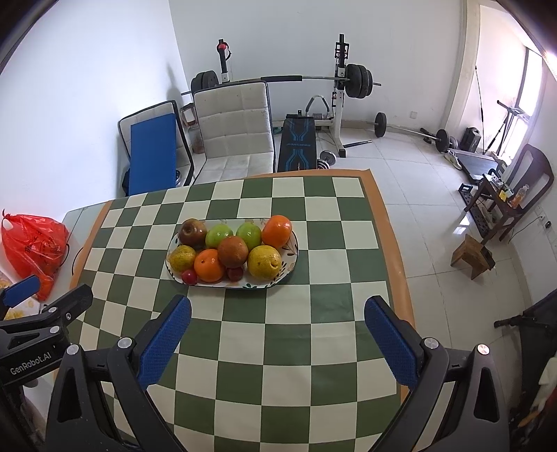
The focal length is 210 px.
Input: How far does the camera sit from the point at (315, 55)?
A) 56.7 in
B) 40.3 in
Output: A
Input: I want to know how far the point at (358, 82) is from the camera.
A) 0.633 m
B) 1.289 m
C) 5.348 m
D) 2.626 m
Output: B
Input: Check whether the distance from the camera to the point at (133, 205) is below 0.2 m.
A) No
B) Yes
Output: A
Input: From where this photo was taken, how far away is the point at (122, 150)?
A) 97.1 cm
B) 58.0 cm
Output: A
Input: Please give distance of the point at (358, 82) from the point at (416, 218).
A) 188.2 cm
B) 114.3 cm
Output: B
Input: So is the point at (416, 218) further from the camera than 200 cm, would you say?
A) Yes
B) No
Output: B
